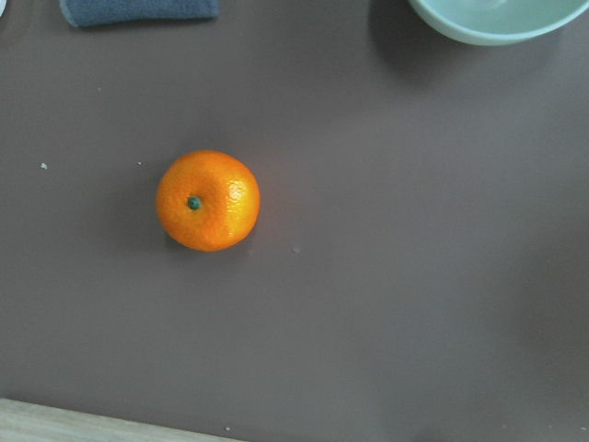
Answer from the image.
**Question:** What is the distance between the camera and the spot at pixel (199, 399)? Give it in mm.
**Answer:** Somewhere near 334 millimetres.

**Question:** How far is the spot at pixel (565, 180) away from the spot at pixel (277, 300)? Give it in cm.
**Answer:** Straight line: 22.3 centimetres.

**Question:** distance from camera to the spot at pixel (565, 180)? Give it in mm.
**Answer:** That's 298 millimetres.

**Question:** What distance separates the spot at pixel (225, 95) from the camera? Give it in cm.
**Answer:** Roughly 32.4 centimetres from the viewpoint.

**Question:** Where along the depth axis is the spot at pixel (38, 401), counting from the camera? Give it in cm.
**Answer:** Somewhere near 35.0 centimetres.

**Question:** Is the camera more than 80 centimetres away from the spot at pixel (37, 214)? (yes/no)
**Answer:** No

